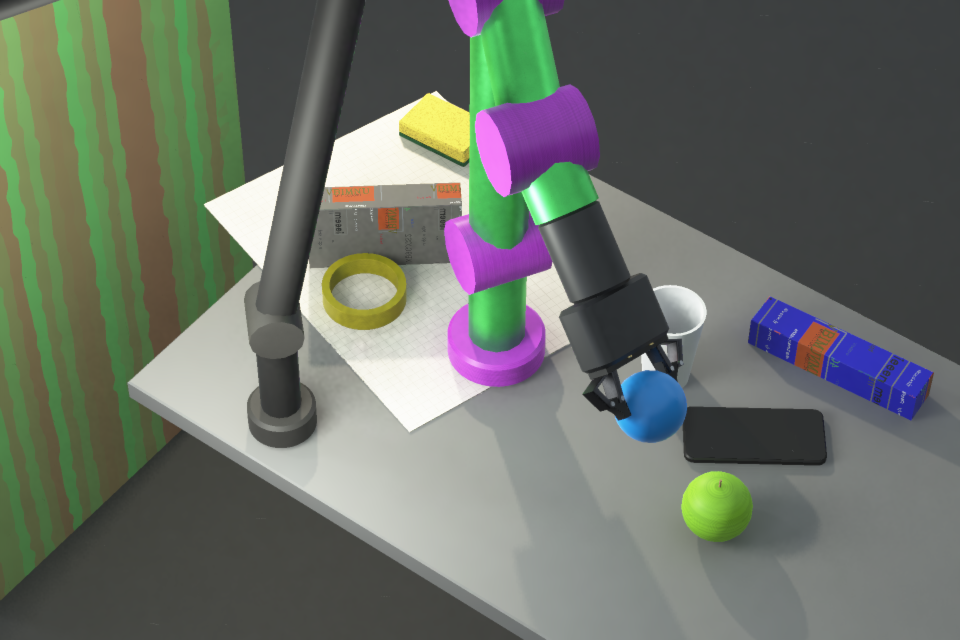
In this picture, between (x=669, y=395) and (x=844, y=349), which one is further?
(x=844, y=349)

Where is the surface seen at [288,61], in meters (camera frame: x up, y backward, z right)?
(0.430, -3.981, -0.318)

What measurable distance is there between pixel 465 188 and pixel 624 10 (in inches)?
54.48

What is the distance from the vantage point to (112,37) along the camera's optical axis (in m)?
2.87

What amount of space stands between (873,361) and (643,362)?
24.5 centimetres

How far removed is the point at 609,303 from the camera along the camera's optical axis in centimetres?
215.1

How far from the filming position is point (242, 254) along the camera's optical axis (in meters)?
3.37

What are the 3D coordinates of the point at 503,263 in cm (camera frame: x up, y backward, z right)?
(5.8, -244.0, 2.4)

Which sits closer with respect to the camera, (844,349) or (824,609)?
(824,609)

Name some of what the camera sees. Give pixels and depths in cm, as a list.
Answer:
- sponge (438,128): 279.8 cm

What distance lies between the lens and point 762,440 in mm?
2515

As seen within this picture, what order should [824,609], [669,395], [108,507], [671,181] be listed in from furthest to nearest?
[671,181] → [108,507] → [824,609] → [669,395]

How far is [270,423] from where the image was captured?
249.0cm

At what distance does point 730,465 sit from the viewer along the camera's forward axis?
8.210 ft

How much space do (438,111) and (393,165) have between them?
0.09m

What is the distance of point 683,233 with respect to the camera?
8.940 ft

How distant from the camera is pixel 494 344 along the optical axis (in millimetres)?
2546

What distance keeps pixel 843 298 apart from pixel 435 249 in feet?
3.74
